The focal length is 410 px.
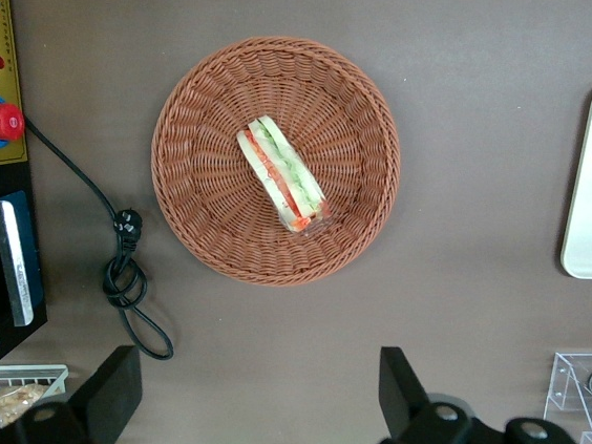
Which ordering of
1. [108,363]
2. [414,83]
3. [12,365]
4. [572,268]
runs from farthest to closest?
1. [12,365]
2. [572,268]
3. [414,83]
4. [108,363]

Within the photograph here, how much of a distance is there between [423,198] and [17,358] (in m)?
0.632

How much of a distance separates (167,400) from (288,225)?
385 millimetres

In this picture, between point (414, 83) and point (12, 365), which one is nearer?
point (414, 83)

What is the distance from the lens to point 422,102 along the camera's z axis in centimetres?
51.3

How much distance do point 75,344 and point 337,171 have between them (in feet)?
1.501

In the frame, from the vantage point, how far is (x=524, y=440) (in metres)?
0.093

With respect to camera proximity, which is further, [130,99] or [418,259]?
[418,259]

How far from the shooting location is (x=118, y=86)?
506 mm

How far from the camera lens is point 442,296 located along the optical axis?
579 mm

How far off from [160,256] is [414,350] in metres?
0.391

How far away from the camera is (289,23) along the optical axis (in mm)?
490

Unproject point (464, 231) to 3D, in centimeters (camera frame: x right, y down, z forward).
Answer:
(23.0, 1.3, 55.5)

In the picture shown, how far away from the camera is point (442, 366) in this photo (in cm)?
60.7

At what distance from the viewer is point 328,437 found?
63.8 cm

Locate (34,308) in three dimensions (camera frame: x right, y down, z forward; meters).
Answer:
(-0.332, 0.109, 0.510)

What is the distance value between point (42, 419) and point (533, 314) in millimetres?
639

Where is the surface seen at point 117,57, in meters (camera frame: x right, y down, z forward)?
(-0.220, -0.203, 0.498)

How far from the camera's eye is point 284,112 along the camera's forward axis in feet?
1.643

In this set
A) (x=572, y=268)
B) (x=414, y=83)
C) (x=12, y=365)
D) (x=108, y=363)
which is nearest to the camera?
(x=108, y=363)

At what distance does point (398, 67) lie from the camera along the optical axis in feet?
1.648

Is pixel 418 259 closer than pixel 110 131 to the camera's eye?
No

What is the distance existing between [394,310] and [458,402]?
0.190 m
